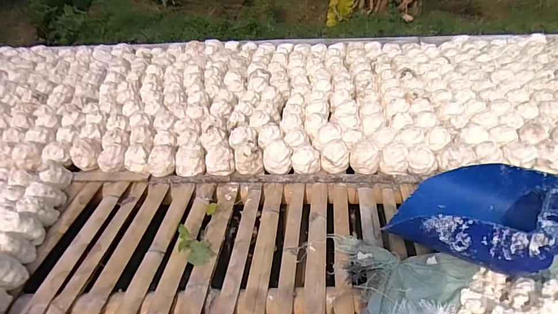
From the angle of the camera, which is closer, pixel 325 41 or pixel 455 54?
pixel 455 54

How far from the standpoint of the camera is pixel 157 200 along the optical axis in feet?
3.496

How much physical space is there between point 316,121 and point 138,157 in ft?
1.805

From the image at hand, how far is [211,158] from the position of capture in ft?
3.639

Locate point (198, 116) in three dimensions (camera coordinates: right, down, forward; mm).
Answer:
(-265, -134, 1265)

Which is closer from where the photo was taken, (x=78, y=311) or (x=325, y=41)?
(x=78, y=311)

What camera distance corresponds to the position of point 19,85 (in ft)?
4.890

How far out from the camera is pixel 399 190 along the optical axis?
1050 millimetres

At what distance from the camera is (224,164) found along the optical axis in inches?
43.28

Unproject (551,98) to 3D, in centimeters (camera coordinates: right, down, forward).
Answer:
(88.9, -19.1, 124.8)

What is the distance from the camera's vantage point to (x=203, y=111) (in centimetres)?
128.0

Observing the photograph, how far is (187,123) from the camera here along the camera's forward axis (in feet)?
4.067

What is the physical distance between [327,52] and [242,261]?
111.1 centimetres

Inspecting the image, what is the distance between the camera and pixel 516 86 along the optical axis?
4.372 ft

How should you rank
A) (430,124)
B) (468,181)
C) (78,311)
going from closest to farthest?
(78,311), (468,181), (430,124)

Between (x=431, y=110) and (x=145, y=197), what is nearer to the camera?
(x=145, y=197)

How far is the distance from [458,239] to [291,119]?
2.079 feet

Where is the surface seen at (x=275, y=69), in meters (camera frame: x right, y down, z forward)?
(-0.013, -0.356, 1.551)

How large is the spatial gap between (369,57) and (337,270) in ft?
3.468

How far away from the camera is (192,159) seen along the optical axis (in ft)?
3.657

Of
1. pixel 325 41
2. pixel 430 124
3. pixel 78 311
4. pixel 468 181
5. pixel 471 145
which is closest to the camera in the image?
pixel 78 311

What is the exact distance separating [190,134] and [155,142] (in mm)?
108

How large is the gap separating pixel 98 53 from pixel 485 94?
1622 mm
